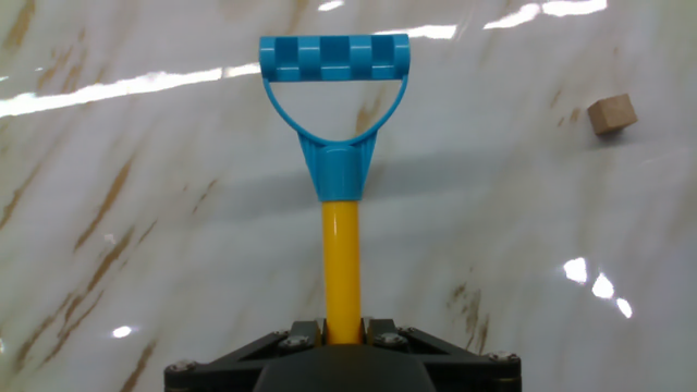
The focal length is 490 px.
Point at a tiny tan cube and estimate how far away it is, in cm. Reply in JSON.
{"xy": [611, 112], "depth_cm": 31.8}
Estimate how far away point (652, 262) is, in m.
0.319
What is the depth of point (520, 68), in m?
0.344
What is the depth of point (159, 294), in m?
0.330
